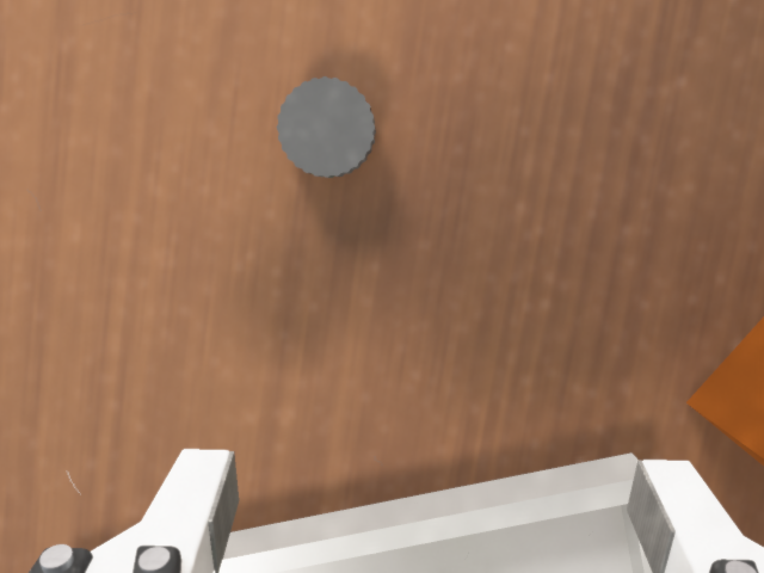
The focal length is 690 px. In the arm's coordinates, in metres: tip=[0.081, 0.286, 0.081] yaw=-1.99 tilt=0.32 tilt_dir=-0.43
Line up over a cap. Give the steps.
Cap: at (326, 127)
Where the gripper would land: (424, 422)
Gap right in the image ≈ -0.023 m
Gap up in the image ≈ 0.070 m
Image right, in the arm's axes = (cos(yaw), sin(yaw)) = (cos(-1.99), sin(-1.99)) = (-0.407, -0.913)
Image up, in the arm's axes = (-sin(yaw), cos(yaw)) = (0.913, -0.407)
Move = gap right × image right + gap up × image up = -0.023 × (-0.407, -0.913) + 0.070 × (0.913, -0.407) = (0.073, -0.007) m
Target = tip + move = (0.081, 0.286) + (0.073, -0.007) = (0.154, 0.279) m
Length of the move = √(0.073² + (-0.007)²) = 0.073 m
Already lined up (within 0.02 m)? 0.073 ≥ 0.02, so no
